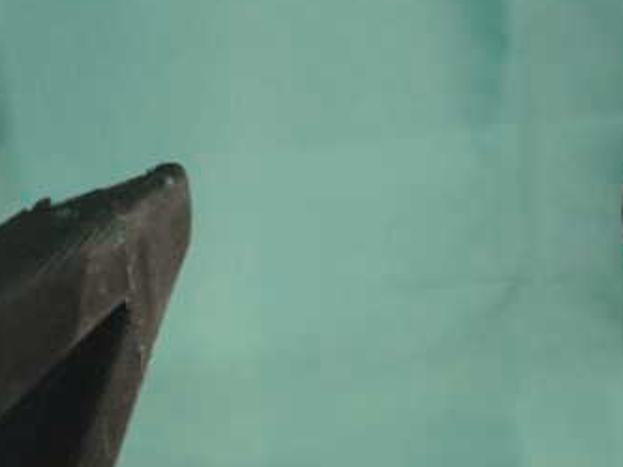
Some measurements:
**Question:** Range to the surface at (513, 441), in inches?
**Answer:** Maybe 18.7 inches.

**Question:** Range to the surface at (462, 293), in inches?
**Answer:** Maybe 17.1 inches.

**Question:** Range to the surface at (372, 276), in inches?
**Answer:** Maybe 17.0 inches.

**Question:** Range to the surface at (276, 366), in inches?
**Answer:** Maybe 17.8 inches.

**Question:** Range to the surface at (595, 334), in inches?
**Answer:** Maybe 17.6 inches.

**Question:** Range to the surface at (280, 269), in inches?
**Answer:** Maybe 16.9 inches.

